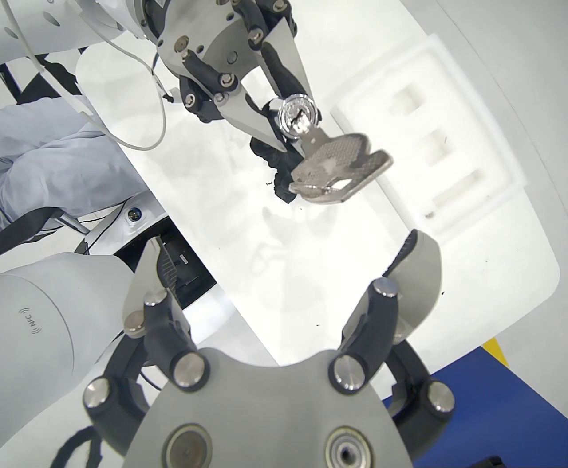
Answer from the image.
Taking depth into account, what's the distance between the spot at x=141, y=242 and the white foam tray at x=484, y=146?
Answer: about 987 millimeters
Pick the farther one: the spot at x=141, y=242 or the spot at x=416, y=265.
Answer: the spot at x=141, y=242
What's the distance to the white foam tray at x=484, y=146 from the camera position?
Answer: about 334 millimeters
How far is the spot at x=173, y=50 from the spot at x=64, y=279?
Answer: about 384 millimeters
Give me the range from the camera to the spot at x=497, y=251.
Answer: about 386 millimeters
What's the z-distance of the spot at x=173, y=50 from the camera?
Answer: about 137 millimeters
